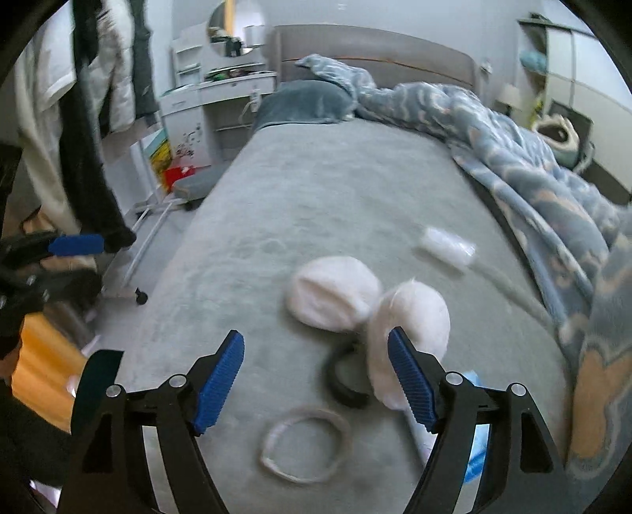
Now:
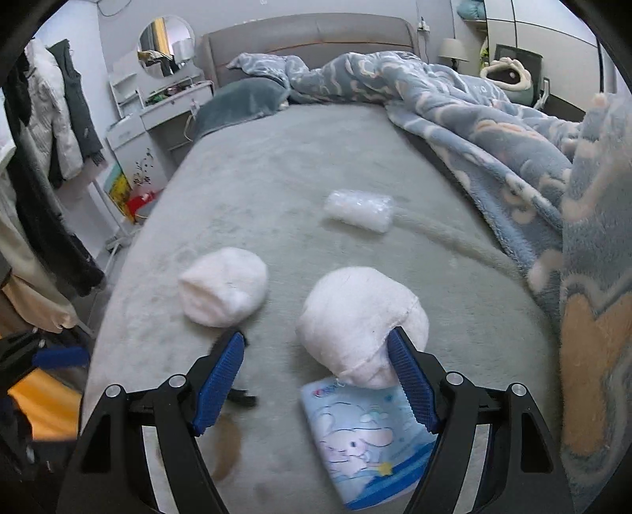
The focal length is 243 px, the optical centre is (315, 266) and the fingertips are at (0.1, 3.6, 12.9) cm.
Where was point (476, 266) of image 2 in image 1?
[525, 315]
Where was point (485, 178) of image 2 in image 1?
[540, 244]
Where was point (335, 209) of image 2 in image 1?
[430, 243]
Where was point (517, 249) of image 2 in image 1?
[555, 308]
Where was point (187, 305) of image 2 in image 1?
[302, 304]
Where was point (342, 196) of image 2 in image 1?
[438, 233]
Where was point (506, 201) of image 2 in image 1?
[553, 267]
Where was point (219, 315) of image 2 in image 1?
[344, 321]
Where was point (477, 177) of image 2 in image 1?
[534, 241]
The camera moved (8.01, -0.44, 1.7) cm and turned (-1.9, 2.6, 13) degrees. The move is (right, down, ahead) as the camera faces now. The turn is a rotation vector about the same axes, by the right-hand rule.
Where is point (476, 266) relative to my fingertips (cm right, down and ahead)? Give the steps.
Match in image 1: (525, 315)
Lens distortion: too large to triangulate
Depth ≈ 17.1 cm
Right of the camera ≈ 13.5 cm
Down from the camera ≈ 0.0 cm
From the fingertips = (right, down, depth) − fingertips = (13.5, 0.0, 17.1) − (0.1, 3.6, 12.9) = (13.4, -3.6, 4.2) cm
Would the fingertips close on that exact spot? no
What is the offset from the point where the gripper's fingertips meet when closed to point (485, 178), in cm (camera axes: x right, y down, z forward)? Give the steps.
Match in image 1: (540, 244)
Lens distortion: too large to triangulate
Depth ≈ 20.4 cm
Right of the camera ≈ 18.5 cm
Down from the camera ≈ -9.5 cm
From the fingertips = (right, down, depth) − fingertips = (18.5, -9.5, 20.4) − (0.1, 3.6, 12.9) = (18.4, -13.1, 7.5) cm
Would the fingertips close on that exact spot? no
